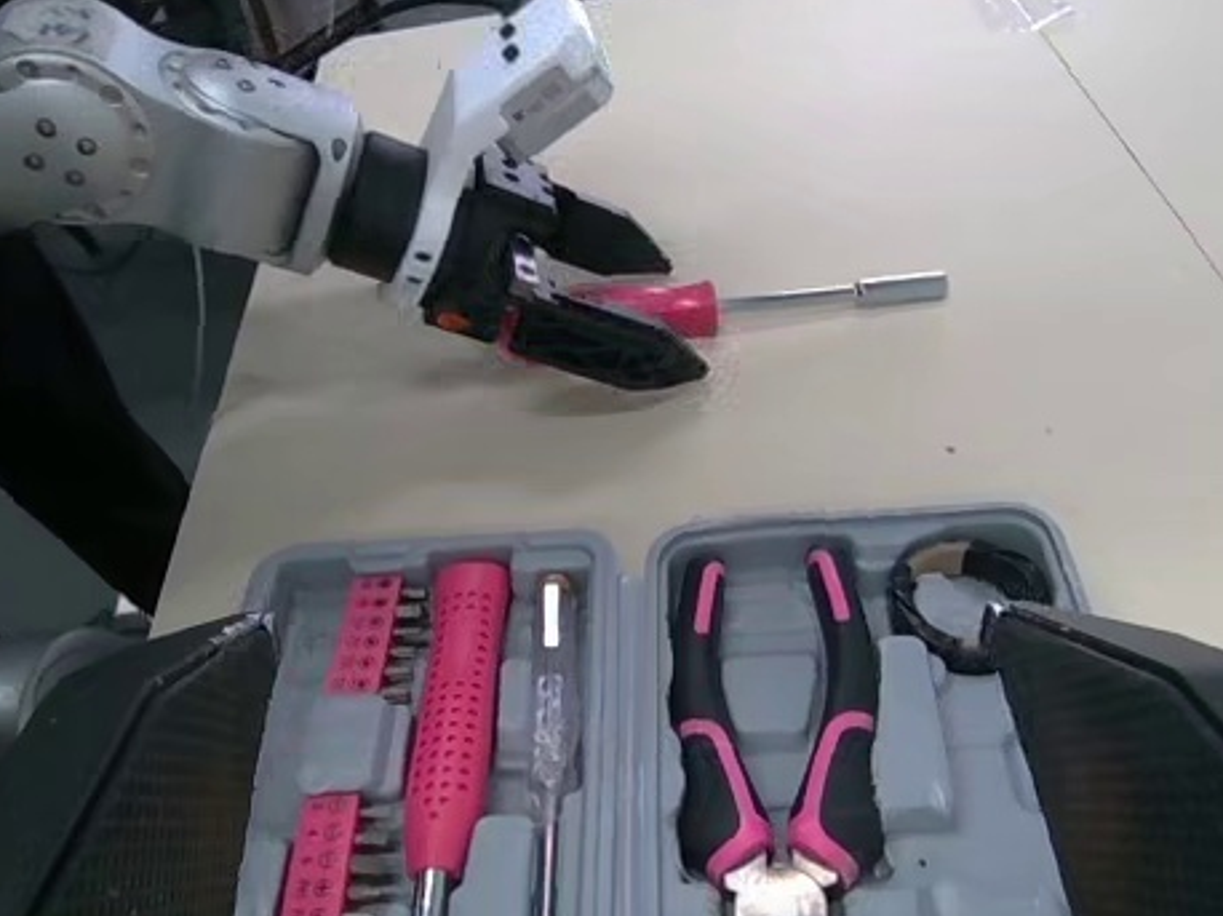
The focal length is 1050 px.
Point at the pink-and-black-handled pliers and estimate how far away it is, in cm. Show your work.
Location: (778, 885)
Edge pixels: (678, 840), (881, 833)
Size in the image = sqrt((881 - 678)^2 + (840 - 833)^2) = 203 px
Real size: about 4.9 cm
Depth = focal length * real size / size in the image = 1050 * 4.9 / 203 = 25.3 cm
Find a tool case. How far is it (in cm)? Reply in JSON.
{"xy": [962, 887], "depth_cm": 24.2}
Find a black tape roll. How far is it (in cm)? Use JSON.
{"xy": [962, 559], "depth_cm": 30.5}
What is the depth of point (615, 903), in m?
0.251
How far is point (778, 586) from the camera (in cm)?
31.4
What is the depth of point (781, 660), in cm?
29.6
